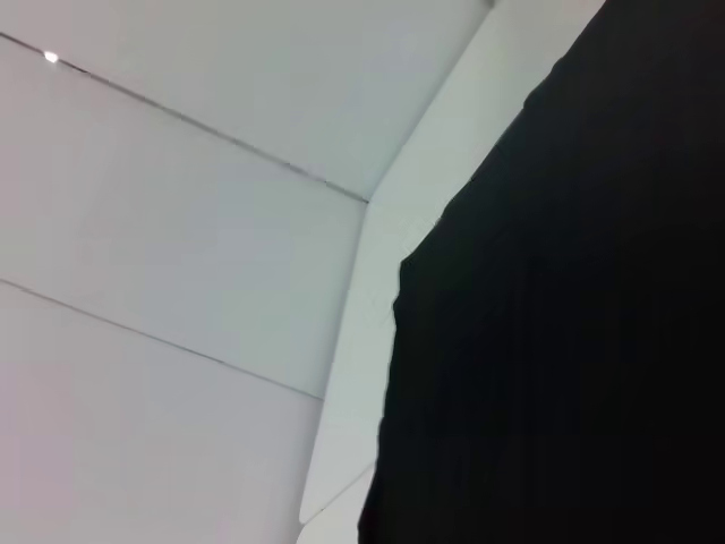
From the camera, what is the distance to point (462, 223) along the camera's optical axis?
0.67 metres

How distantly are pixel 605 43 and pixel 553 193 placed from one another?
0.12 metres

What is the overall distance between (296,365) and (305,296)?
0.12 meters

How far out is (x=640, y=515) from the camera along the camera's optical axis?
30.7 cm

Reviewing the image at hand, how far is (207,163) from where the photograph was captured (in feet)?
3.53

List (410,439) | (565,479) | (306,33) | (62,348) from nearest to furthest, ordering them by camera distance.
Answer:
(565,479)
(410,439)
(62,348)
(306,33)

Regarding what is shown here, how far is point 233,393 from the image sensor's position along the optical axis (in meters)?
0.91

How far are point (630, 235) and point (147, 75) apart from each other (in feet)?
2.81

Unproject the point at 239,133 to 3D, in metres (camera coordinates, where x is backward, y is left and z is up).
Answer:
(-1.103, 0.208, 0.226)

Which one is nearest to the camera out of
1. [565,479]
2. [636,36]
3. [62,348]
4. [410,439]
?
[565,479]

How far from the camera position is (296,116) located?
1.07m

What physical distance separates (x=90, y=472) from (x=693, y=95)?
2.340 feet

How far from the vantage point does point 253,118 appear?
1.08 m

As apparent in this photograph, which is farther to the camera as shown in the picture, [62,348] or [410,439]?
[62,348]

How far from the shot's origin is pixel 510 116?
2.231 feet

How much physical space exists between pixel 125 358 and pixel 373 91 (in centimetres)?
51.4

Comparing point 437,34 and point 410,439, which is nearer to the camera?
point 410,439

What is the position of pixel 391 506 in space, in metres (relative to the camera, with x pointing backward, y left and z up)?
(-0.575, -0.018, -0.193)

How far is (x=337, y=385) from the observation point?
2.999ft

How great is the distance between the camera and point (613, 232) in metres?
0.42

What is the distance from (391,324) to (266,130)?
1.501 feet

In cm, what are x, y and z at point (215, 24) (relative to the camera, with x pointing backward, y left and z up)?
(-97.2, 21.6, 35.1)

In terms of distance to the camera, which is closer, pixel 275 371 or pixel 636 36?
pixel 636 36
